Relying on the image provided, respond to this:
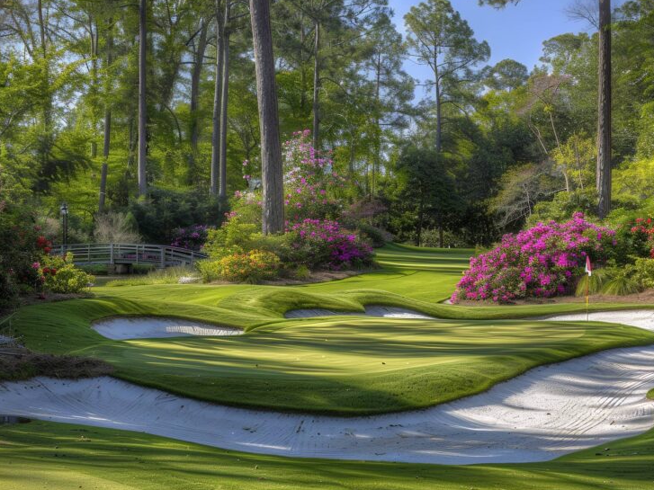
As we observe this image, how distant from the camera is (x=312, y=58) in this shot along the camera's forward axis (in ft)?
150

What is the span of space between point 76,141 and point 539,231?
28.3 meters

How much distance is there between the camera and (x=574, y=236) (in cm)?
1882

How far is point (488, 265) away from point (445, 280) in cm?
405

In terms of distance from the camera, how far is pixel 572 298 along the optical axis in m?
18.1

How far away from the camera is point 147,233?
33011 millimetres

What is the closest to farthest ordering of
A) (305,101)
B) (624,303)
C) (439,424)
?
1. (439,424)
2. (624,303)
3. (305,101)

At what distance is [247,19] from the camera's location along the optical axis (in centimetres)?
3933

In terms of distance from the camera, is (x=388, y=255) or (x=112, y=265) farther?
(x=388, y=255)

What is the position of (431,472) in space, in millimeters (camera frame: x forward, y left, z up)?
(4954, -766, -1670)

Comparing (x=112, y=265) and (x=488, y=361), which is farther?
(x=112, y=265)

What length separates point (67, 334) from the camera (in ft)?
34.8

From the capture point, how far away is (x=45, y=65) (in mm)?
35772

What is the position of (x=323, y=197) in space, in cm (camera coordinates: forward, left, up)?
(2842, 15, 200)

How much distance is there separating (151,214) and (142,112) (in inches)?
240

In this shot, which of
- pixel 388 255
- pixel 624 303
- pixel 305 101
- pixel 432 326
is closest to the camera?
pixel 432 326

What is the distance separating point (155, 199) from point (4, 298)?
79.0 ft

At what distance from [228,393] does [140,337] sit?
555 centimetres

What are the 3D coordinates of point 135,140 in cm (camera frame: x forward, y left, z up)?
(4787, 1341, 731)

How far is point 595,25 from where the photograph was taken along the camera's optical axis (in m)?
26.8

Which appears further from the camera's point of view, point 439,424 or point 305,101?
point 305,101

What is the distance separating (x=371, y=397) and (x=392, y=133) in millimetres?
54567

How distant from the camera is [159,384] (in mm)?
7557
